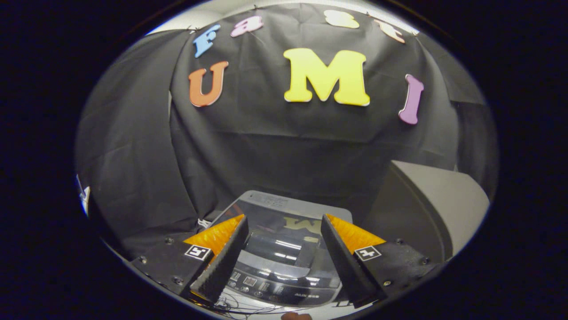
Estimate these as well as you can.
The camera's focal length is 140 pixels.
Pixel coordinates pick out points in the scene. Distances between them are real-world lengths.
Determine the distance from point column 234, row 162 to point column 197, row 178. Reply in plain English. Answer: Around 40.4 cm, point to point.
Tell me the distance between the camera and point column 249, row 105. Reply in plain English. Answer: Roughly 61.8 cm.
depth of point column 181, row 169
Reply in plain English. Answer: Point column 181, row 169 sits about 81.4 cm away.
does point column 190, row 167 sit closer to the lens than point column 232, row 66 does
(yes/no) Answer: no
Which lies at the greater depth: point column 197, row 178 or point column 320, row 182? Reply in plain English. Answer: Point column 197, row 178 is more distant.
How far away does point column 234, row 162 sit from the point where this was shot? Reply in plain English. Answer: About 76.4 cm from the camera.
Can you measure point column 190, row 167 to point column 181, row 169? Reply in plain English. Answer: roughly 7.5 cm
